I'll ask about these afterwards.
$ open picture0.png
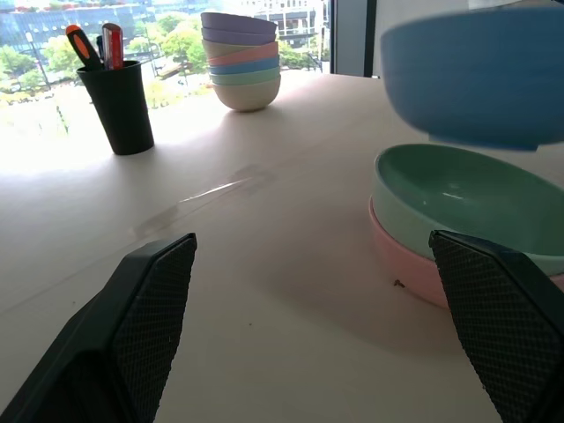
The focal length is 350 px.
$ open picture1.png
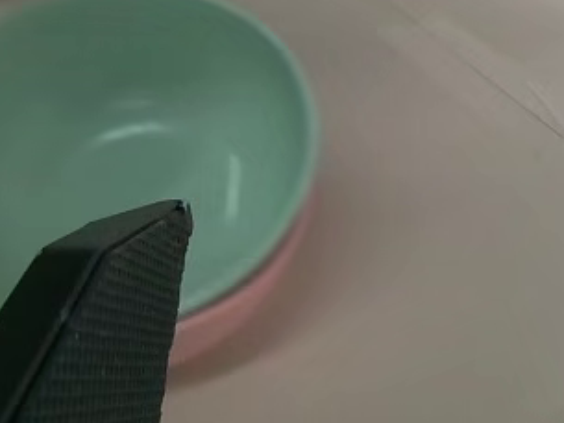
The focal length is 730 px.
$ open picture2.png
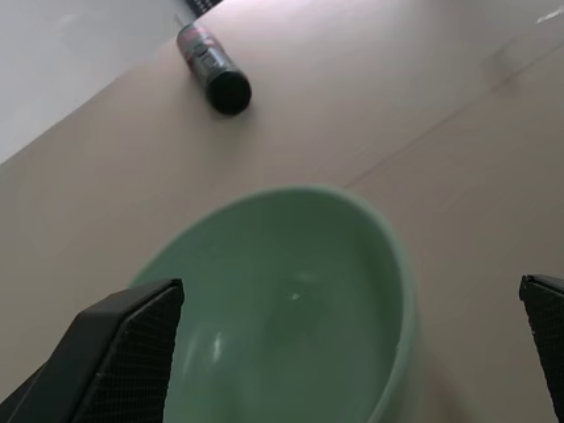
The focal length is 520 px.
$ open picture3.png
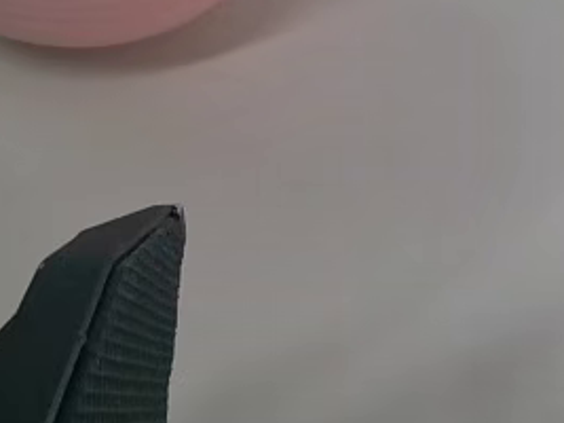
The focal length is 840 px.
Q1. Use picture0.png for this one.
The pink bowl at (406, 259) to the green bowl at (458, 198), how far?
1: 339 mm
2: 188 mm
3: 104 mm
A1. 3: 104 mm

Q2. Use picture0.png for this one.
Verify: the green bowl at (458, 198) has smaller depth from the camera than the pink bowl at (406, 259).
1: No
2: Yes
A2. 1: No

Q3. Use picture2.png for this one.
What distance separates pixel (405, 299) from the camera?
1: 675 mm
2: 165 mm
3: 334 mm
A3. 2: 165 mm

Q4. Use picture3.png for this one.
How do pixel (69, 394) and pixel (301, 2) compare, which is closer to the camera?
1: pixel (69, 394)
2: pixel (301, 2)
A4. 1: pixel (69, 394)

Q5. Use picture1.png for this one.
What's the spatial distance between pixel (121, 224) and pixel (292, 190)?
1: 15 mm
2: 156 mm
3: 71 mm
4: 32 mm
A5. 2: 156 mm

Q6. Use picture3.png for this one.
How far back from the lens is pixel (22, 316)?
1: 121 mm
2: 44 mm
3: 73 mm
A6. 3: 73 mm

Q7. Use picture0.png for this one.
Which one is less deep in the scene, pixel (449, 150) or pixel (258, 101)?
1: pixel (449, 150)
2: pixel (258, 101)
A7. 1: pixel (449, 150)

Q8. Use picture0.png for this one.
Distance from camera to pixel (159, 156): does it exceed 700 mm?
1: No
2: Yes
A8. 1: No

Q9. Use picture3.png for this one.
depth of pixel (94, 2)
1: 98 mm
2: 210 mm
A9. 2: 210 mm

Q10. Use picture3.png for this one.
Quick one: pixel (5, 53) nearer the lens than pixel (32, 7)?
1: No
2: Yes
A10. 1: No

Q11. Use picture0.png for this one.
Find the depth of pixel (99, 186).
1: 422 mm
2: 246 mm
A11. 1: 422 mm

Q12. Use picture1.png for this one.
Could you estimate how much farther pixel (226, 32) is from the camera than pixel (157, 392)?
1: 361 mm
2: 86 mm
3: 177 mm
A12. 3: 177 mm

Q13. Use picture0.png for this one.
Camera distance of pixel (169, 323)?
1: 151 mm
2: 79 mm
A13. 2: 79 mm

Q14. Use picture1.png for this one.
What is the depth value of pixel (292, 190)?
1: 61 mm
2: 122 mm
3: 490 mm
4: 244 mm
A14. 4: 244 mm

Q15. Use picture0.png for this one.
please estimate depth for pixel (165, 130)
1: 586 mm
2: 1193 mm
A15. 1: 586 mm

